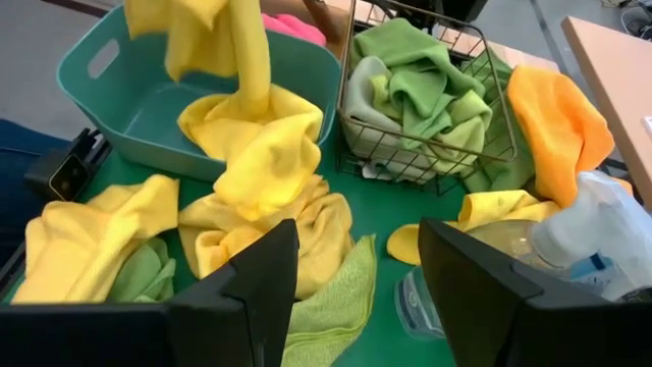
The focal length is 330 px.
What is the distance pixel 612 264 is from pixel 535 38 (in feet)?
10.873

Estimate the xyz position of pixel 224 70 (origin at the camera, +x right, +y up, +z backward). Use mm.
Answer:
(-102, 115, -342)

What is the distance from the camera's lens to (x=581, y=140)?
0.442m

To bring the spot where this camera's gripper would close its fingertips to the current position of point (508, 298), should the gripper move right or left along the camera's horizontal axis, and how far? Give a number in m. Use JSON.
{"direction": "right", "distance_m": 0.024}

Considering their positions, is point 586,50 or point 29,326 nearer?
point 29,326

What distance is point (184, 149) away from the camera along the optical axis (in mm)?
437

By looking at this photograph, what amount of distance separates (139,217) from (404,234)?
294mm

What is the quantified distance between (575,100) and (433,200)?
24.3 cm

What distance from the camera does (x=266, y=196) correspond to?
28.6 cm

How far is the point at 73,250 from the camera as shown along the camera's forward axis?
32.3 cm

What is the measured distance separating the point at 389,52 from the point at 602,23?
13.059 feet

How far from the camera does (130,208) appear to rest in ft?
0.988

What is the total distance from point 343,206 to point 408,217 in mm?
106

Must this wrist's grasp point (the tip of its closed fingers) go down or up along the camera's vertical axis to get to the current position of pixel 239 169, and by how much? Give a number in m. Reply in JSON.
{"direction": "up", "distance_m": 0.029}

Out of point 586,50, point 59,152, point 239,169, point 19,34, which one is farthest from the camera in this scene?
point 19,34

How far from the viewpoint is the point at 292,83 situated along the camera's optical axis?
467 mm

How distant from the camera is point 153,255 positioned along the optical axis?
0.302 metres

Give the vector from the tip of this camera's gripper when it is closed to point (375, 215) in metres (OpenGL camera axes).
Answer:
(0.060, -0.027, -0.341)

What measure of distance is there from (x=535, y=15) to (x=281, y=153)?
368.6 cm

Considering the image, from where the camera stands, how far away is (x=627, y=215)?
0.182 m

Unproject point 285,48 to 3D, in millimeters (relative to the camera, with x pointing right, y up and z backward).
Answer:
(-50, 177, -438)

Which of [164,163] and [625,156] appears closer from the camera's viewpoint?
[164,163]

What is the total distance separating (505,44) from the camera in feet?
8.604

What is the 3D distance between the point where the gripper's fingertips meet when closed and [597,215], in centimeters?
17.4

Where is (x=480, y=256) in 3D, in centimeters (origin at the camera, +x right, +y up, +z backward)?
(3.6, -1.7, -7.6)

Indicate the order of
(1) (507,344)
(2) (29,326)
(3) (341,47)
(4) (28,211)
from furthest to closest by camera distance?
1. (3) (341,47)
2. (4) (28,211)
3. (1) (507,344)
4. (2) (29,326)

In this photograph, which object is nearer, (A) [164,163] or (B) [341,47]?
(A) [164,163]
